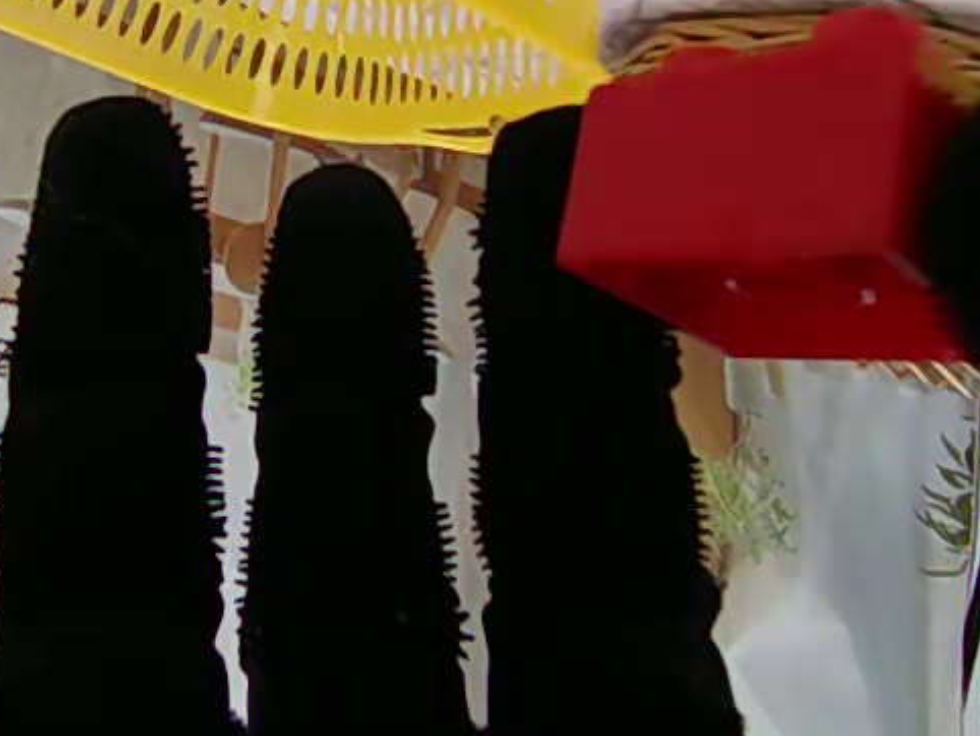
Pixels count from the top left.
Prompt: Would you mind estimating how wide the red block located at column 755, row 151 is?
Response: about 2.8 centimeters

